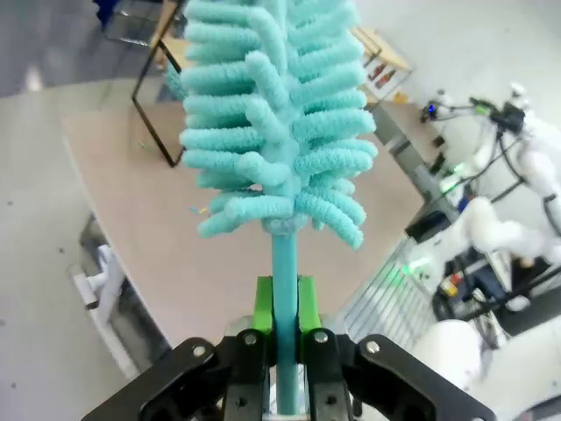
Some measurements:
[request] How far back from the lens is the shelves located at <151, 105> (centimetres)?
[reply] It's roughly 63.5 centimetres from the lens.
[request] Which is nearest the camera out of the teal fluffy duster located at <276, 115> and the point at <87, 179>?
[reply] Should be the teal fluffy duster located at <276, 115>.
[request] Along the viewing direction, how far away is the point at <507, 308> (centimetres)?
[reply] It's roughly 225.4 centimetres from the lens.
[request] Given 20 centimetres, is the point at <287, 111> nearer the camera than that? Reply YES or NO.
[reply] YES
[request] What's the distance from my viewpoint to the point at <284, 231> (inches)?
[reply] The point at <284, 231> sits about 4.8 inches away.
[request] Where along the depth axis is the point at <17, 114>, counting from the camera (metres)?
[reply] Depth: 1.245 metres.
